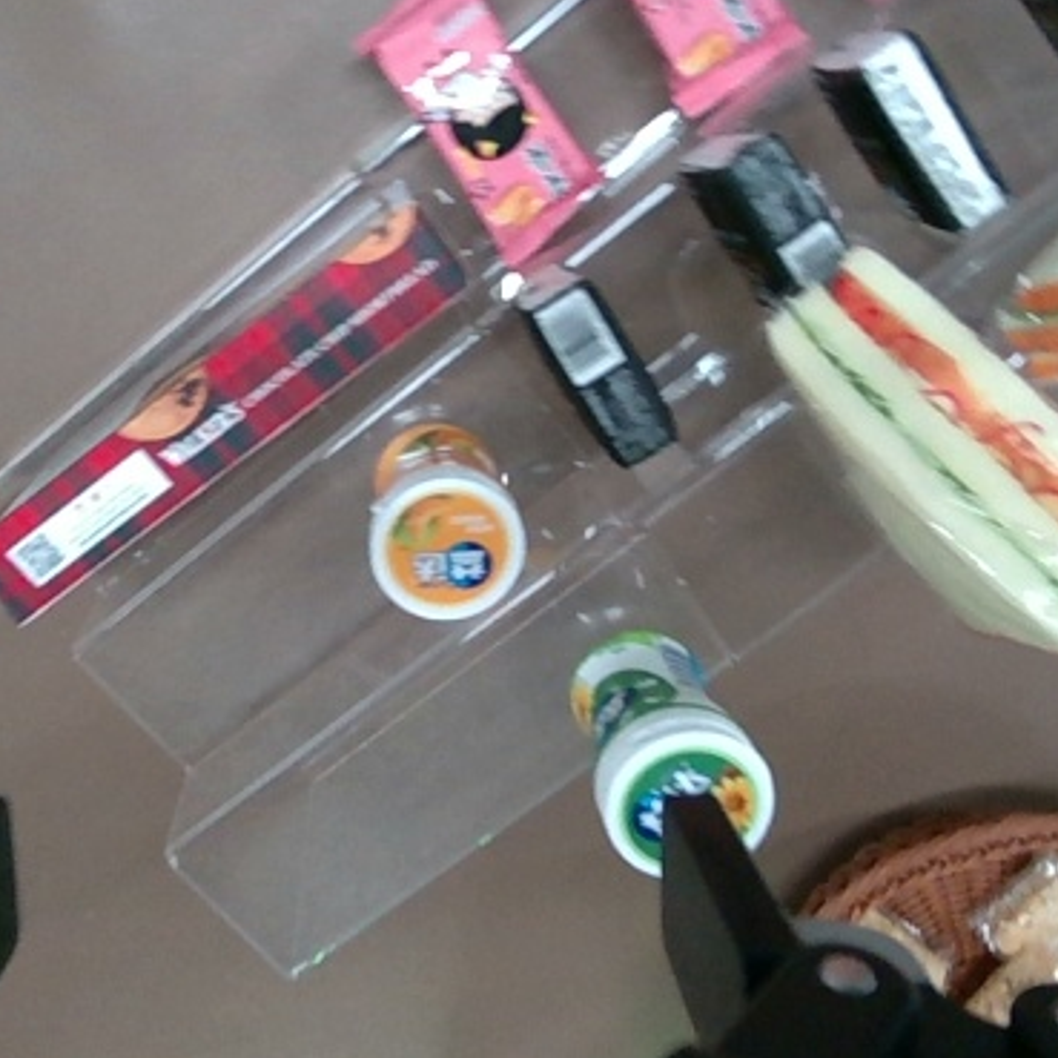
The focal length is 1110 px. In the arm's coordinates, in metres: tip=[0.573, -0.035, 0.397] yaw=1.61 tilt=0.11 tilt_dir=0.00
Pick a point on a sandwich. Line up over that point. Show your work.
Sandwich: pixel (1039, 540)
Spot straight below the gripper: (401, 354)
Gap right in the image ≈ 0.194 m
Gap up in the image ≈ -0.026 m
Image right, in the arm's axes = (cos(yaw), sin(yaw)) = (cos(1.61), sin(1.61)) = (-0.039, 0.999)
Image up, in the arm's axes = (-sin(yaw), cos(yaw)) = (-0.999, -0.039)
Move = gap right · image right + gap up · image up = 0.194 · (-0.039, 0.999) + (-0.026) · (-0.999, -0.039) = (0.018, 0.195) m
Goal = tip + move = (0.573, -0.035) + (0.018, 0.195) = (0.591, 0.160) m
Length of the move = √(0.018² + 0.195²) = 0.196 m
Already lined up (within 0.02 m)? 0.196 ≥ 0.02, so no
